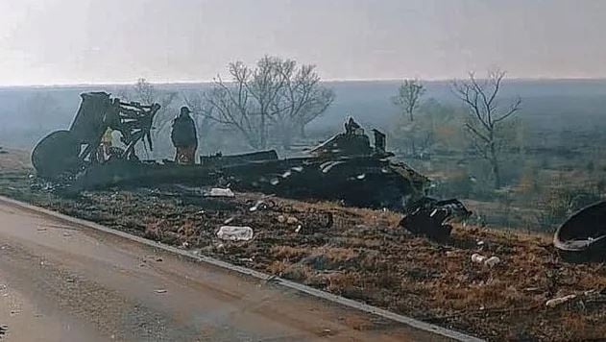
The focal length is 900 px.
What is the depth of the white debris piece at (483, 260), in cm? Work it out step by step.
Edge pixels: (470, 257), (500, 262)
Physical span: about 37.6 cm
Span in the image = sqrt((500 - 470)^2 + (262 - 257)^2) = 30 px
Depth = focal length * physical span / span in the image = 900 * 37.6 / 30 = 1128.0 cm
